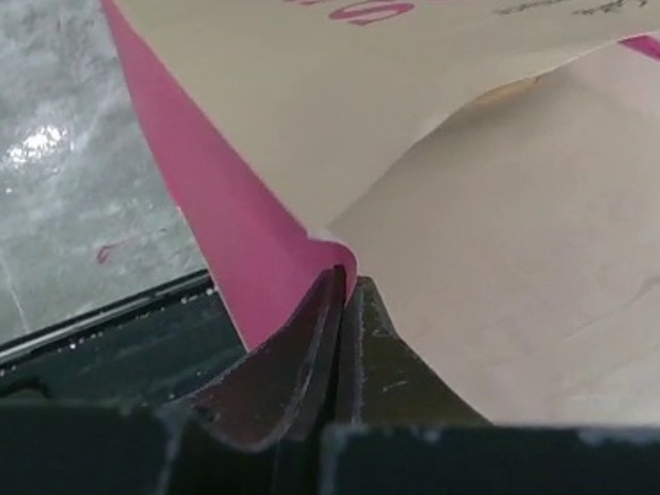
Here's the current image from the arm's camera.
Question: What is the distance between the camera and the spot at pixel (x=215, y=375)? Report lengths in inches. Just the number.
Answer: 18

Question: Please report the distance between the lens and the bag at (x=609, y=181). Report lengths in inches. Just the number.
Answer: 11

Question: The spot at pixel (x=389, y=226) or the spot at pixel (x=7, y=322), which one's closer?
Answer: spot at pixel (x=389, y=226)

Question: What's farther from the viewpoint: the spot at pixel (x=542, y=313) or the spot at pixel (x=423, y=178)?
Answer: spot at pixel (x=423, y=178)

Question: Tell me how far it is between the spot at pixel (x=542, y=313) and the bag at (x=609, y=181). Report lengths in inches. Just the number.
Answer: 3

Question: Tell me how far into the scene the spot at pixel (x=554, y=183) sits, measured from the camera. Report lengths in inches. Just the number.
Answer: 11

